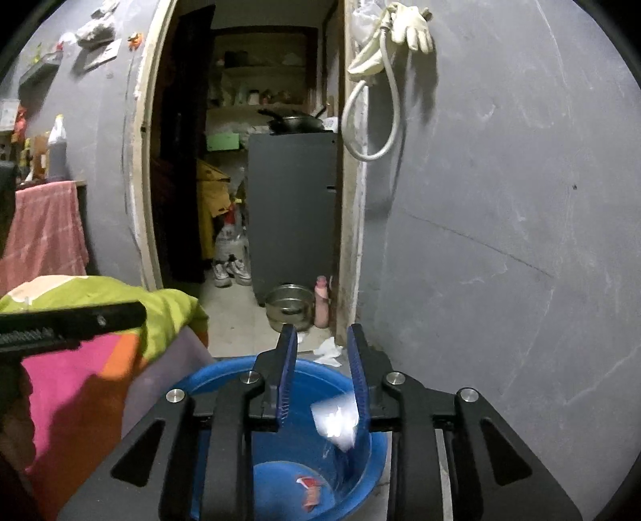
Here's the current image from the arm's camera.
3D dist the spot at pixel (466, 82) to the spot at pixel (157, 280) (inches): 42.1
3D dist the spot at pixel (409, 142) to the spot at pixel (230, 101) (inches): 65.0
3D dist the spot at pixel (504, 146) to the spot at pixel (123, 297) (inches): 25.9
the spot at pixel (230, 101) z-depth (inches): 61.0
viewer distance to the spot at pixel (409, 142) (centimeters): 61.3
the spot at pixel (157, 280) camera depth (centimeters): 74.1
